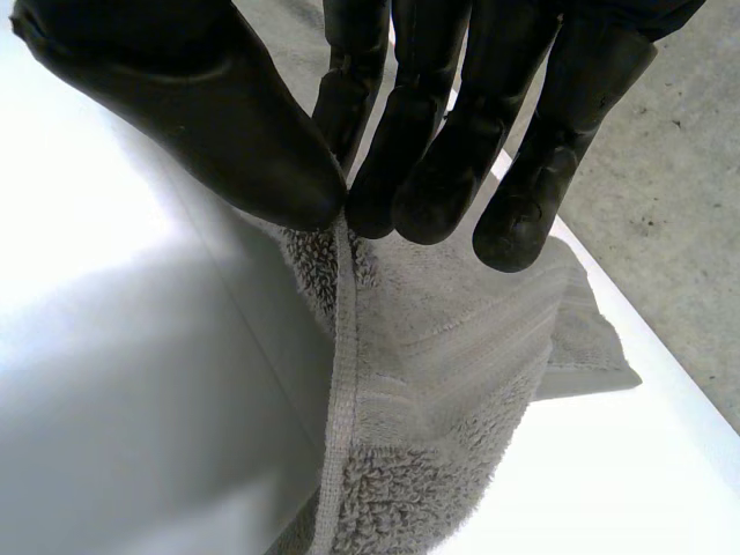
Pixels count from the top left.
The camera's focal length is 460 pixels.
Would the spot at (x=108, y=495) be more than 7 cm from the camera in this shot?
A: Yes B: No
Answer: A
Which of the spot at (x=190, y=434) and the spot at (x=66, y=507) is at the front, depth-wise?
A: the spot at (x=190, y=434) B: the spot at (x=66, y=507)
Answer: B
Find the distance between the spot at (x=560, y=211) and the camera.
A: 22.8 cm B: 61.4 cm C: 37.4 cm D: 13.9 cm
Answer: B
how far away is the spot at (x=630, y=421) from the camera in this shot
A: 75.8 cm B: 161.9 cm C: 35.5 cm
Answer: C
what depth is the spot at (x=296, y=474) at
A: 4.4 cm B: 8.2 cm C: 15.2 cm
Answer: C
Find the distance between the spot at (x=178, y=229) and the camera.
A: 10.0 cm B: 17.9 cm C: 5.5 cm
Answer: B
